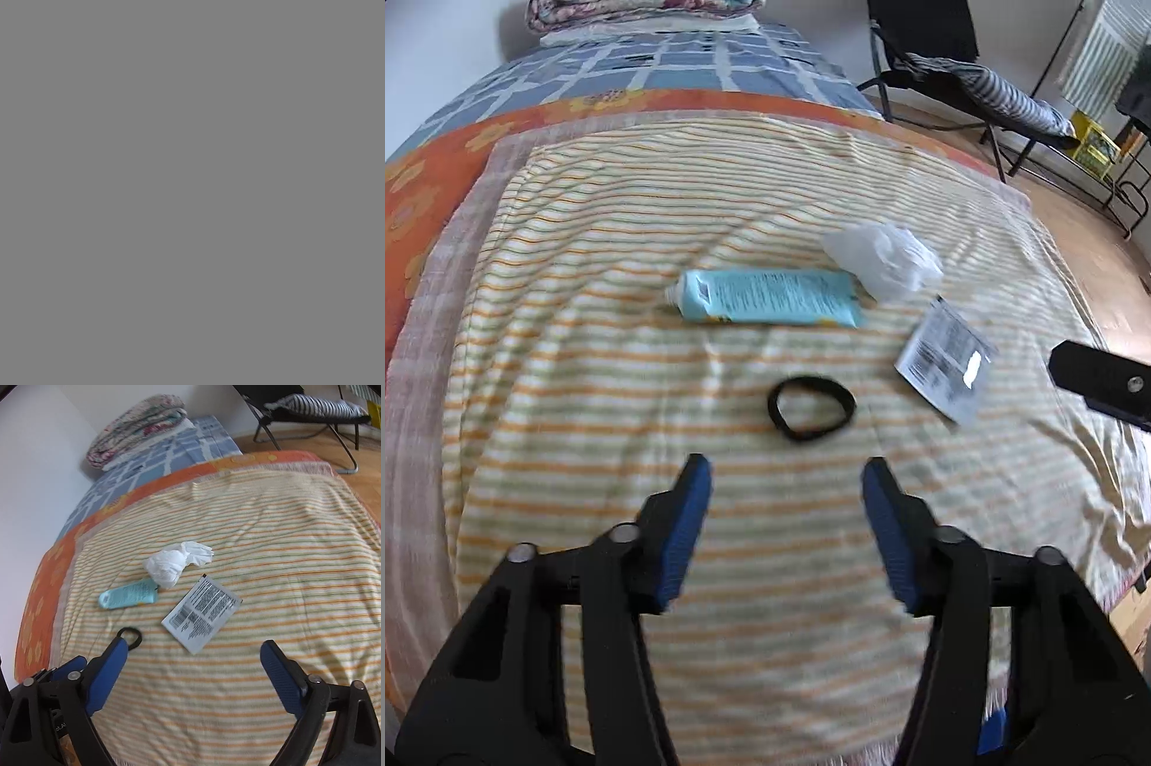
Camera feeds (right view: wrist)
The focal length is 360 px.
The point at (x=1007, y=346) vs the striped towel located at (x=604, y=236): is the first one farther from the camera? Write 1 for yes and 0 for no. 1
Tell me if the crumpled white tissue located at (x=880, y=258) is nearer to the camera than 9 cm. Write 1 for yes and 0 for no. 0
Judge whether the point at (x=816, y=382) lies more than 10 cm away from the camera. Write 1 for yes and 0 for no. 1
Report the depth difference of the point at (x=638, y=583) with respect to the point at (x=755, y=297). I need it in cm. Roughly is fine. -12 cm
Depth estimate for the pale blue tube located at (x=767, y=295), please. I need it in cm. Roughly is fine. 19 cm
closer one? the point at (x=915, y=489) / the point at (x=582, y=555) The point at (x=582, y=555)
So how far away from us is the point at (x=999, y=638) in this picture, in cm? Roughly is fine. 13 cm
